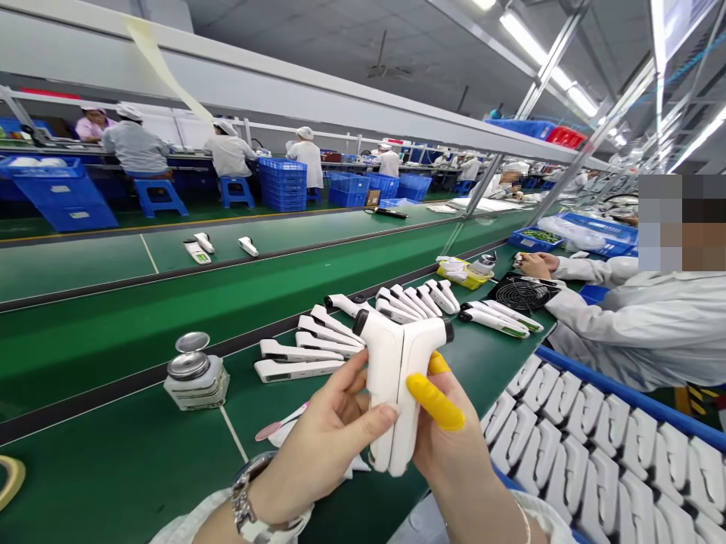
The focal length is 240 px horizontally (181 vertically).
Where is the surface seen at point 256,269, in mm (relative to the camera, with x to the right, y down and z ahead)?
(-317, -11, 693)

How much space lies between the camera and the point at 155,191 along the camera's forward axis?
2632 millimetres

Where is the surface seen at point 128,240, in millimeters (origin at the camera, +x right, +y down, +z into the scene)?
(-777, -140, 757)

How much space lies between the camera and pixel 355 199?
3.905m

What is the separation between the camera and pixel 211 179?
4.015m

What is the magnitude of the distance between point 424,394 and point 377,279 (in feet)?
1.712

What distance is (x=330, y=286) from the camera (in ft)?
2.052

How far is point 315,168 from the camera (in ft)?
10.683

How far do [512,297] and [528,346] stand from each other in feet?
0.555

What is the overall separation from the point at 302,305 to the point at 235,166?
3.114 meters

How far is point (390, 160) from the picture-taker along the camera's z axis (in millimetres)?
4076

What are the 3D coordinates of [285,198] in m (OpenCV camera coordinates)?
(-1.012, -1.275, 3.055)

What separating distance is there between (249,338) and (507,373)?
497 mm

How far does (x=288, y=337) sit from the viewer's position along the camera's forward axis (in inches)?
17.47

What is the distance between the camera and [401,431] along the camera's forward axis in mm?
170

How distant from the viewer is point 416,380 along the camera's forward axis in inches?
6.57

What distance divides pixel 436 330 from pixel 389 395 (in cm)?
7.4

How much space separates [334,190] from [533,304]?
12.411ft
